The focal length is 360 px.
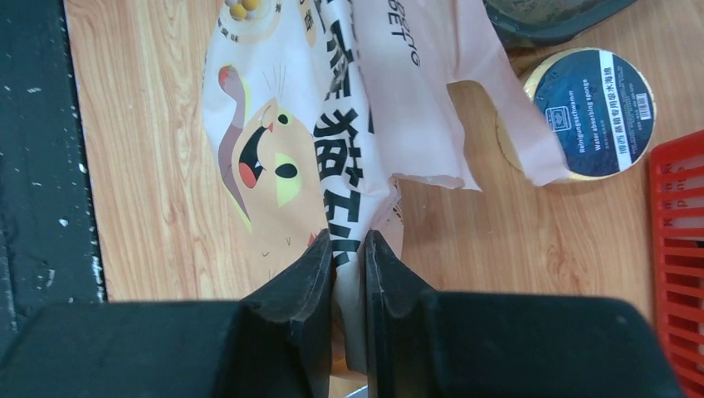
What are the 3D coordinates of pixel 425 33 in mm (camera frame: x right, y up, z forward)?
(38, 80, 174)

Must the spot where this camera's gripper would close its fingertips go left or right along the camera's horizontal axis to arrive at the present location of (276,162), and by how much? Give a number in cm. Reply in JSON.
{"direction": "left", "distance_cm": 2.9}

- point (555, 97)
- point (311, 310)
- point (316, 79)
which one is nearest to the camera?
point (311, 310)

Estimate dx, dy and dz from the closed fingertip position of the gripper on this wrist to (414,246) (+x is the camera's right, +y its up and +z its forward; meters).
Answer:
(0.060, -0.022, 0.140)

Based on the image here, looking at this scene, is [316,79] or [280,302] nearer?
[280,302]

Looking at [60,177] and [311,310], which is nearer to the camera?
[311,310]

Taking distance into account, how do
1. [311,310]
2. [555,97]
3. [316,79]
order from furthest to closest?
[555,97]
[316,79]
[311,310]

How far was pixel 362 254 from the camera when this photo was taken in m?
0.118

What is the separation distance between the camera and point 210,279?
279 mm

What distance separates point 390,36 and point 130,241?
24.7cm

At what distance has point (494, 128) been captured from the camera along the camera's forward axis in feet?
0.979

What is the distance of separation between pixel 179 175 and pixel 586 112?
31.5 centimetres

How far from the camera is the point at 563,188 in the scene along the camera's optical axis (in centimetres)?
29.9

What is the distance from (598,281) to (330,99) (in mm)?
293

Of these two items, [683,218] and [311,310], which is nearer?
[311,310]

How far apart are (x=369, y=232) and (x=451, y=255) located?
0.587 feet

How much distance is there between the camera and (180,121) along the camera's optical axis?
0.283 m

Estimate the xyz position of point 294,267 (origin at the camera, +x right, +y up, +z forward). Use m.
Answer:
(-0.016, -0.020, 0.103)

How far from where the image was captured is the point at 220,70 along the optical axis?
183mm

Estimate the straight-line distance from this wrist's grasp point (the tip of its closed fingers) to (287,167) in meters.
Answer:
0.045

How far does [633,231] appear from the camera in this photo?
0.987 ft

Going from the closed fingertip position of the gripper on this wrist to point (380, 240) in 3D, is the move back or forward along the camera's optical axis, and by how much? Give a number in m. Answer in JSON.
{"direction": "back", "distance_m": 0.019}

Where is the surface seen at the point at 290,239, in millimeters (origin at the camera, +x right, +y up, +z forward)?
(-30, -21, 181)

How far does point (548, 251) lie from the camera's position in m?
0.296

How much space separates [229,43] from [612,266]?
336 millimetres

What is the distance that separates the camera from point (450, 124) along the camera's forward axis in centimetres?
16.3

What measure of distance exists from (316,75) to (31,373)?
0.137m
